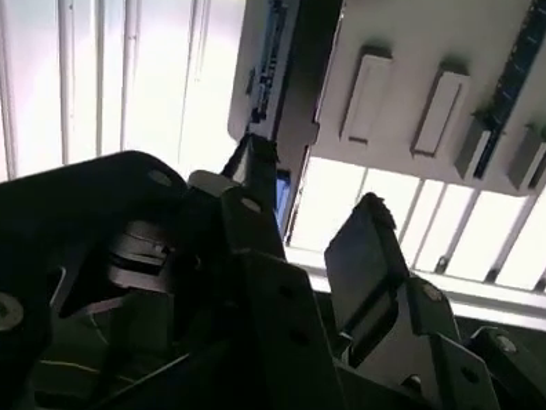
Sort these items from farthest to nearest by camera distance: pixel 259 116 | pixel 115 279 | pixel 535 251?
1. pixel 535 251
2. pixel 259 116
3. pixel 115 279

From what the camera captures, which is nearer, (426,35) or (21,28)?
(426,35)

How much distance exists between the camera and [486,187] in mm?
365

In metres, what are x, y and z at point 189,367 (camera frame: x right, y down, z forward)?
(-0.012, 0.023, 0.076)

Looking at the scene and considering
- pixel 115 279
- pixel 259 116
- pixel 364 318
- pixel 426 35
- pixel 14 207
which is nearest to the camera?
pixel 14 207

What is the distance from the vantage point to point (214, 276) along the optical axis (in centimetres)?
10.2

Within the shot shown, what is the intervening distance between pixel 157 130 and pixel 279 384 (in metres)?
0.32

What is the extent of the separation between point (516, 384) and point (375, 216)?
0.180 feet

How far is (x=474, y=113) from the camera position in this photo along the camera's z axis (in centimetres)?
33.8

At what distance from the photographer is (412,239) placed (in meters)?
0.40

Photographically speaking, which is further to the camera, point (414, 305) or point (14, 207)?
point (414, 305)

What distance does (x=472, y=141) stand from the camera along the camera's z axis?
0.34m

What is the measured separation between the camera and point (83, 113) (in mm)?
364

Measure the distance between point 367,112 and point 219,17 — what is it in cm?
10.4

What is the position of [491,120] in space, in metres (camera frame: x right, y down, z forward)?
(0.131, -0.050, 0.329)

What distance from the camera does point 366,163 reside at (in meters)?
0.36

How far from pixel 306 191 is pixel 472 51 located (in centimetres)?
13.7

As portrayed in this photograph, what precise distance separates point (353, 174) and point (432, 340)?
0.923 ft

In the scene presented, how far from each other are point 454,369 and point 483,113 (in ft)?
0.92

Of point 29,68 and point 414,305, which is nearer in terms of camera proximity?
point 414,305

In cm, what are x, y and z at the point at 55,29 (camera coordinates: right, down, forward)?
(-13.2, -10.7, 33.7)

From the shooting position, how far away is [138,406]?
6.7 cm

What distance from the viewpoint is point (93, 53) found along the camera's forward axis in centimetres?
34.3
